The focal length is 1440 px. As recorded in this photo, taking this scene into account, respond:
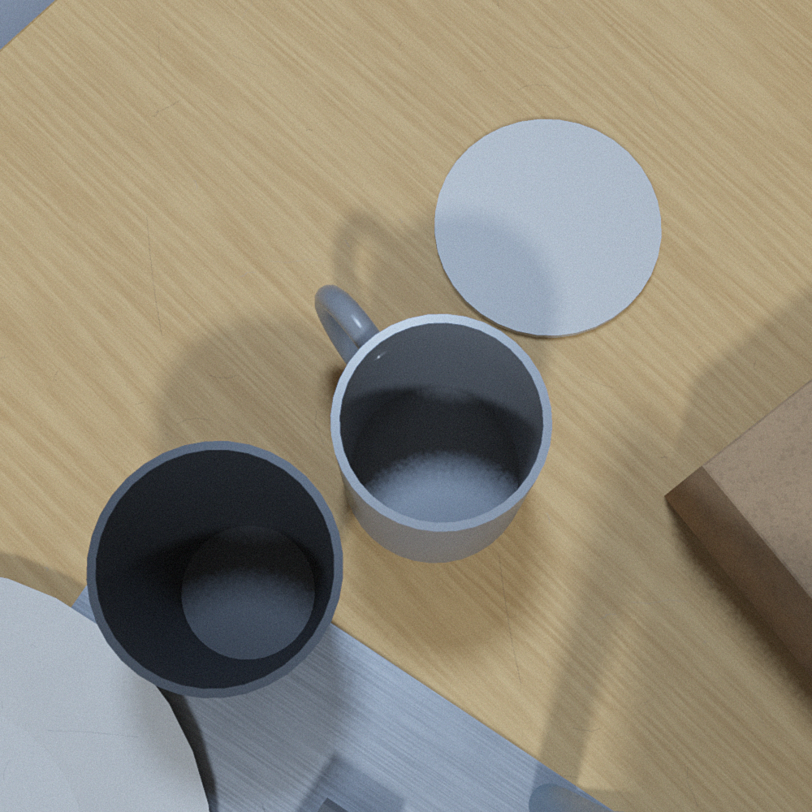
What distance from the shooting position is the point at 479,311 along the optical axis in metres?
0.61

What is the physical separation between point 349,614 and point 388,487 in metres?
0.05

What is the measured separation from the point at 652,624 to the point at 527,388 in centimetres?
13.1

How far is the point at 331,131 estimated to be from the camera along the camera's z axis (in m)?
0.63

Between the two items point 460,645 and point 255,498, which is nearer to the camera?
point 255,498

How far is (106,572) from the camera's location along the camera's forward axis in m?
0.49

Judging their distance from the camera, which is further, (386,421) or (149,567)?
(386,421)

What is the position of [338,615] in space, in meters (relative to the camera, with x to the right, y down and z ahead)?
(-0.027, 0.085, 0.584)

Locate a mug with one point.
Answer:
(434, 428)

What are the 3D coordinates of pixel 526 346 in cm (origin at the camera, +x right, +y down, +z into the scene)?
(5.1, -2.5, 60.7)

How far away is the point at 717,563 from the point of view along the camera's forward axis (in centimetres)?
58.9

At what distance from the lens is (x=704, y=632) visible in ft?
1.91

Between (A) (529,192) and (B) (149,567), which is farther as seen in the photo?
(A) (529,192)

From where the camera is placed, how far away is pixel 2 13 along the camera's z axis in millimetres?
1532

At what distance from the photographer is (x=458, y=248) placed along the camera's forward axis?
0.61 m

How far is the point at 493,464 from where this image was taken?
59.3 cm

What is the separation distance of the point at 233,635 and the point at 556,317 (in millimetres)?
187

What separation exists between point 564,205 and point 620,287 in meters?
0.04
